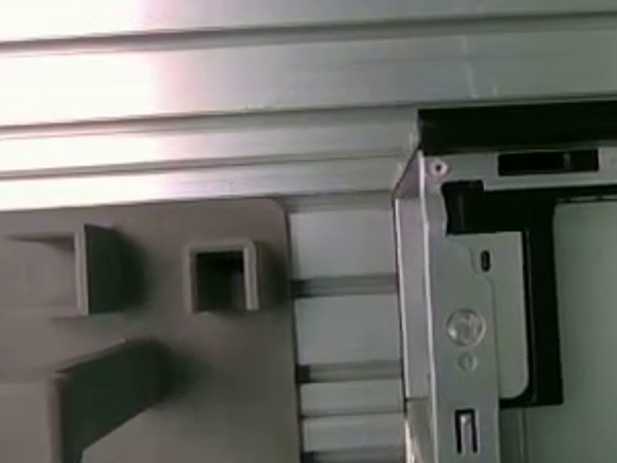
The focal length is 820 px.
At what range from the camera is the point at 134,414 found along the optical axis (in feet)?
1.129

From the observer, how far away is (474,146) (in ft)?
0.686

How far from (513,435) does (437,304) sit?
44 millimetres

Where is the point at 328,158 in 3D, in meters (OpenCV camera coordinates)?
(0.010, -0.034, 0.380)

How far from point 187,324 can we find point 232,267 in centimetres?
3.6

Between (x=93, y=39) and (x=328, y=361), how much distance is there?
186 millimetres

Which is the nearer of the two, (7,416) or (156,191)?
(7,416)

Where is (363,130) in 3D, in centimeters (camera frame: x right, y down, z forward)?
(2.6, -4.7, 37.9)

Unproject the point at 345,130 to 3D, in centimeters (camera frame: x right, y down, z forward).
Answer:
(1.8, -4.7, 38.0)

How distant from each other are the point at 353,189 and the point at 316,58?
0.064 meters

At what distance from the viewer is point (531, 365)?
206 millimetres

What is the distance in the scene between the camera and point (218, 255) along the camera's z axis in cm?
34.7

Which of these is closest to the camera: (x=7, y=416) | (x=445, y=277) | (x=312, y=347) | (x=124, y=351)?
(x=445, y=277)

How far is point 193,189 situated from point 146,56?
0.066 metres

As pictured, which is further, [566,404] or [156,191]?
[156,191]

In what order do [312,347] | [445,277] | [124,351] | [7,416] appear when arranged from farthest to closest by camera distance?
[312,347], [124,351], [7,416], [445,277]

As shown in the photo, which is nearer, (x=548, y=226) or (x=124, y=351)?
(x=548, y=226)

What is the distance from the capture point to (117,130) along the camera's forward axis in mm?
387

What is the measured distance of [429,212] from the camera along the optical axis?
0.688 ft

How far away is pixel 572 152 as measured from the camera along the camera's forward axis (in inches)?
8.23

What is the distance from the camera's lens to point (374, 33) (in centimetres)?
38.1

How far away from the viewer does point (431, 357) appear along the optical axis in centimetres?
20.6

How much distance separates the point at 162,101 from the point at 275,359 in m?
0.131
